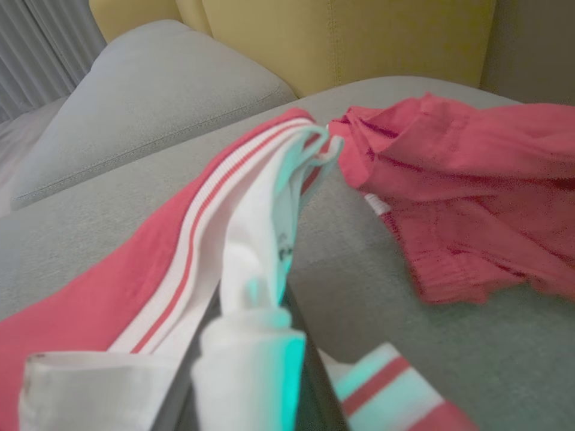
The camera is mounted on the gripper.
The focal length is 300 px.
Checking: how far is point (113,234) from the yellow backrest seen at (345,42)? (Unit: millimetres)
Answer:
425 mm
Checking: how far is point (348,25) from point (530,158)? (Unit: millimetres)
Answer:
419 mm
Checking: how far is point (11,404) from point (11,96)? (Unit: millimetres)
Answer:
3894 mm
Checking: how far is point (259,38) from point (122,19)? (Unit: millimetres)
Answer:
2078 mm
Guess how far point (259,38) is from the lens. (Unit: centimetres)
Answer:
68 cm
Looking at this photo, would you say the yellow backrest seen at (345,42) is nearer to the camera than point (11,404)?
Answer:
no
